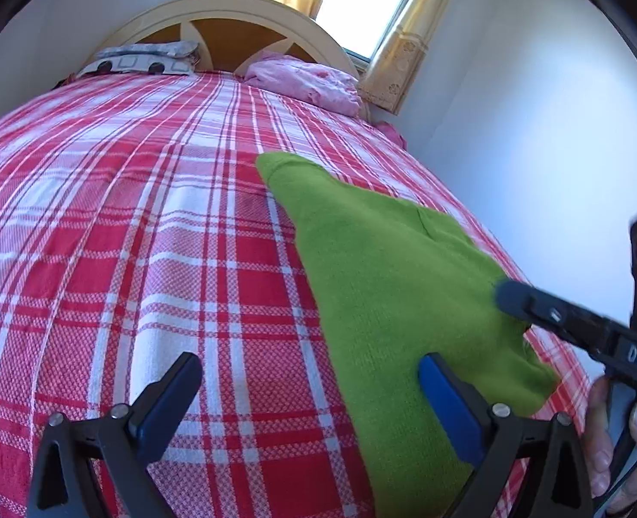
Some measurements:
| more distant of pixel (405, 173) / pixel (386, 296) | pixel (405, 173) |
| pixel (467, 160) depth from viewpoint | 1.386 m |
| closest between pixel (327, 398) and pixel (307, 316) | pixel (327, 398) |
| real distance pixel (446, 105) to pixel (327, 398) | 1.976 m |
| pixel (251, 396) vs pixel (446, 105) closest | pixel (251, 396) |
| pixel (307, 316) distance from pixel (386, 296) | 0.055 m |
